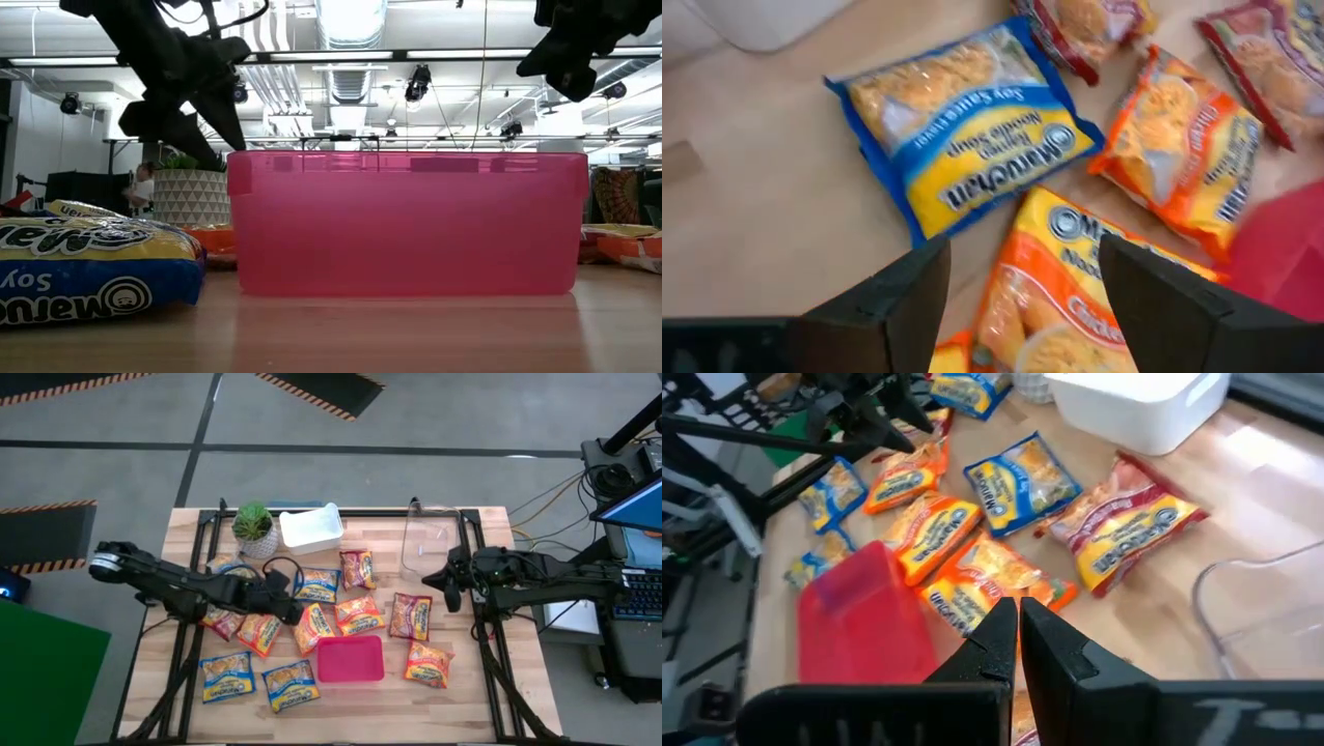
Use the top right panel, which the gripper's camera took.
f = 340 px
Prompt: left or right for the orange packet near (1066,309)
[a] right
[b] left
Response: [a]

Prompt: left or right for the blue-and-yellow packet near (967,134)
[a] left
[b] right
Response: [a]

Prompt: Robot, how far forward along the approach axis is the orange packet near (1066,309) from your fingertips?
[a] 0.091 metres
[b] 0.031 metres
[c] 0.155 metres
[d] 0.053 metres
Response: [d]

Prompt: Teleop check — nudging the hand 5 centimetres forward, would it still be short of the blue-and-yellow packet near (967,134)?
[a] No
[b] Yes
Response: [b]

